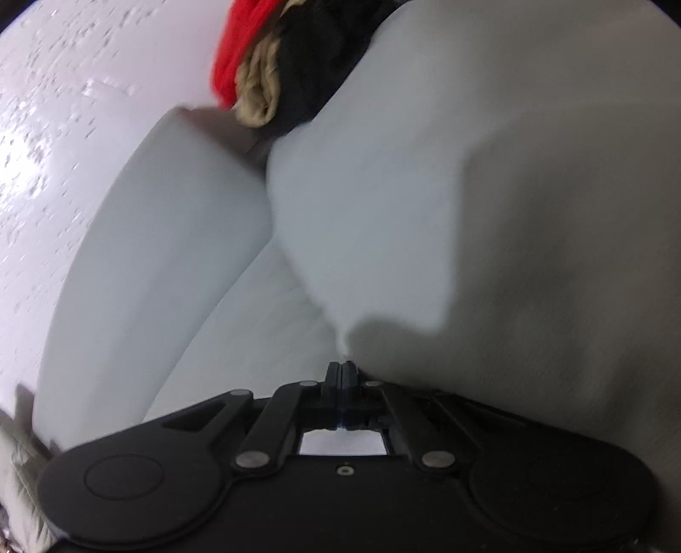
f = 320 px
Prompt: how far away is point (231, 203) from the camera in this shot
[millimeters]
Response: 377 mm

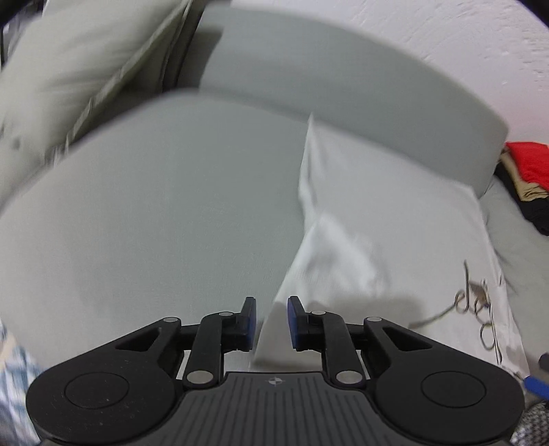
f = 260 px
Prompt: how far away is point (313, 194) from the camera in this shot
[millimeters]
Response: 350 mm

